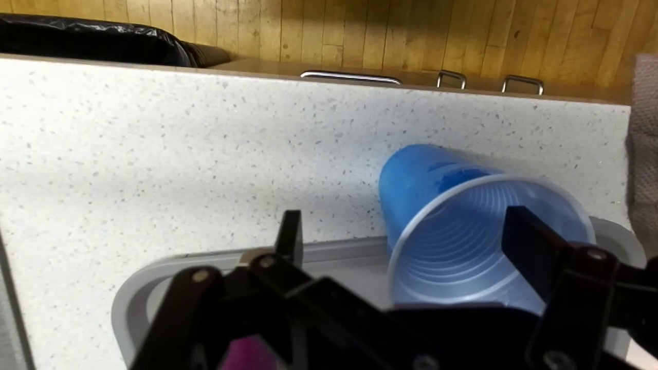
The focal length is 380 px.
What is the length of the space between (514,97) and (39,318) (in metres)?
0.397

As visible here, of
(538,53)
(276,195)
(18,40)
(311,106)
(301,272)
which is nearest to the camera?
(301,272)

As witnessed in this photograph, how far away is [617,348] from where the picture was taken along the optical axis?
0.331 metres

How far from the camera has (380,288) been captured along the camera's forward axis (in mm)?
305

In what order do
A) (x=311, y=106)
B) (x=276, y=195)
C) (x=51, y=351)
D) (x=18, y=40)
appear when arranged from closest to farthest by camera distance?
(x=311, y=106) → (x=276, y=195) → (x=51, y=351) → (x=18, y=40)

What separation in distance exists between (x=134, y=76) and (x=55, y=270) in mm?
165

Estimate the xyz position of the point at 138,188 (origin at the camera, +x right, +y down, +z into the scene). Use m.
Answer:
(-0.138, 0.002, 0.270)

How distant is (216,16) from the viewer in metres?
1.030

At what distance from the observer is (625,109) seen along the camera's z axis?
26.3 centimetres

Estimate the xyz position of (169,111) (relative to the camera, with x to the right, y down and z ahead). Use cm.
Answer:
(-10.8, -4.9, 25.2)

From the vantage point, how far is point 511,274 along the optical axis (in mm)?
187

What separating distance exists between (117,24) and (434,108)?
0.550m

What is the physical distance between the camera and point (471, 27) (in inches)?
42.31

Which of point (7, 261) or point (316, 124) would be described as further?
point (7, 261)

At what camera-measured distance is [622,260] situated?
0.300 meters

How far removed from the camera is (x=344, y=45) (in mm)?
1073

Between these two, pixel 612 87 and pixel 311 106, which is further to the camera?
pixel 612 87

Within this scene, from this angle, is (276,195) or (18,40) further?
(18,40)

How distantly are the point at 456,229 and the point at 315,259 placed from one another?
0.118 m

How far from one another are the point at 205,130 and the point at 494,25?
1.071 meters

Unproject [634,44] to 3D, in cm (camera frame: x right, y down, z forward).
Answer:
(89.6, -41.5, 111.6)

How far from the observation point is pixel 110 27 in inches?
22.50
